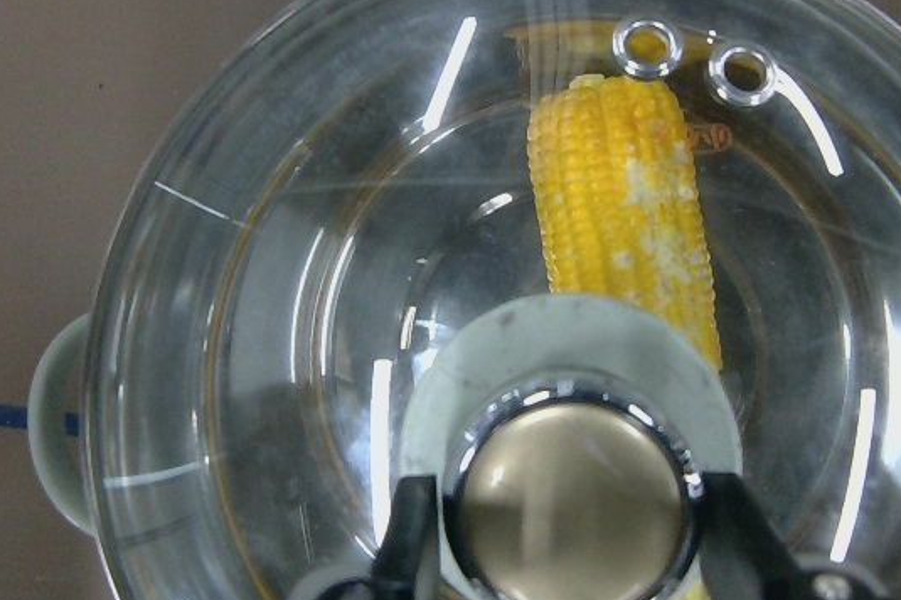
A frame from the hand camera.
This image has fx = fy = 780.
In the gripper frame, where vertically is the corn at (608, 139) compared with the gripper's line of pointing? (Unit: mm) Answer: up: 80mm
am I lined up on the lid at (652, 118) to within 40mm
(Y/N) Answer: N
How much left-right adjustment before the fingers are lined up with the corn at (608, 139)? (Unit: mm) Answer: right: 17mm
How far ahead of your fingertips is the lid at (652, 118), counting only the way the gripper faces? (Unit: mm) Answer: ~80mm
